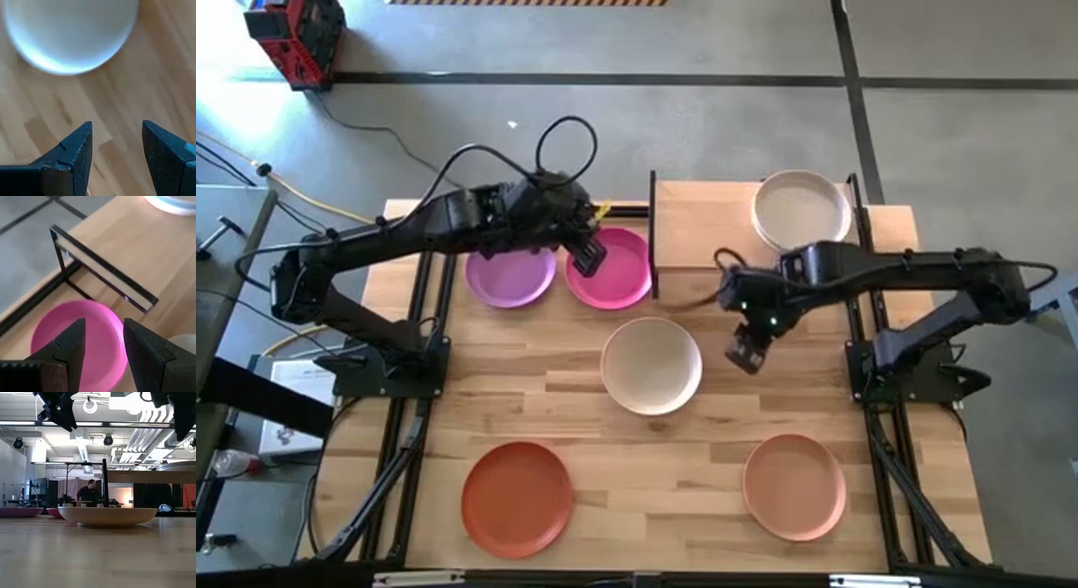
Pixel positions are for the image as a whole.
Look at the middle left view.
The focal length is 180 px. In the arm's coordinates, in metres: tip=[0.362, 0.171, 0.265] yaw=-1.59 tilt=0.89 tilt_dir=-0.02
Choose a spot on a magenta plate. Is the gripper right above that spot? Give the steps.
Magenta plate: pixel (101, 343)
Going straight down, the gripper lands at: (97, 377)
Error right in the picture ≈ 0.009 m
Error up in the picture ≈ 0.065 m
Picture right, in the arm's axes = (cos(yaw), sin(yaw)) = (cos(-1.59), sin(-1.59)) = (-0.019, -1.000)
Picture up, in the arm's axes = (-sin(yaw), cos(yaw)) = (1.000, -0.019)
Move = error right × picture right + error up × picture up = 0.009 × (-0.019, -1.000) + 0.065 × (1.000, -0.019) = (0.065, -0.010) m
Goal = tip + move = (0.362, 0.171) + (0.065, -0.010) = (0.427, 0.161) m
Length of the move = √(0.065² + (-0.010)²) = 0.066 m
Lined up (within 0.02 m)? 0.066 ≥ 0.02, so no
